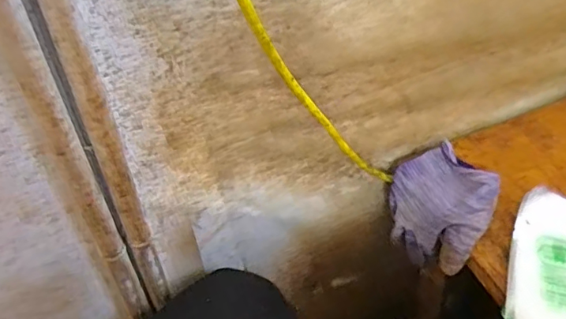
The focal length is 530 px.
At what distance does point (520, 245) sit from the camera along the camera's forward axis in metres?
0.466

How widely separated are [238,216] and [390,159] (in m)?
0.179

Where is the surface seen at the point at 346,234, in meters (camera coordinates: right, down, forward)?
(0.076, 0.090, 0.641)

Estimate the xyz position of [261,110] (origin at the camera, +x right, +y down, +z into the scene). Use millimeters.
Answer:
(-18, -42, 456)

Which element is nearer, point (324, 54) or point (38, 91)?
point (38, 91)

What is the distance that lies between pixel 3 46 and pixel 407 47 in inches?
12.91

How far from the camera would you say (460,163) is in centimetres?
54.7

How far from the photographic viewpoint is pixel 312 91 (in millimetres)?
467

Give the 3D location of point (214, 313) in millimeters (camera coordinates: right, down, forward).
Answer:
(-68, 152, 540)

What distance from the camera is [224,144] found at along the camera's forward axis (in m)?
0.464

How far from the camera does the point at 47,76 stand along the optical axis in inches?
12.94

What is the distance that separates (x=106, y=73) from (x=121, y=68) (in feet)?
0.035

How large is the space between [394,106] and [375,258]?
0.827ft

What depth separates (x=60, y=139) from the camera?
36.3cm

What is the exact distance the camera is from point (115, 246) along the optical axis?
458 mm

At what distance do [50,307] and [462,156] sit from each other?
43.7cm

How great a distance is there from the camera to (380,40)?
1.522 feet

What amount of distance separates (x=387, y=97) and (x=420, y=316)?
1.013 ft

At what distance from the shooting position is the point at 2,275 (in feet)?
1.485

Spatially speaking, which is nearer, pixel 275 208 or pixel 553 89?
pixel 275 208

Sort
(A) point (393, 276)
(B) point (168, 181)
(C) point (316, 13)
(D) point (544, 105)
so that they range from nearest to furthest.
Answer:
(C) point (316, 13)
(B) point (168, 181)
(D) point (544, 105)
(A) point (393, 276)

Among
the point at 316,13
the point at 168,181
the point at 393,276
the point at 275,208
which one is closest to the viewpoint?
the point at 316,13

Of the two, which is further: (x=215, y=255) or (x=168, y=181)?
(x=215, y=255)
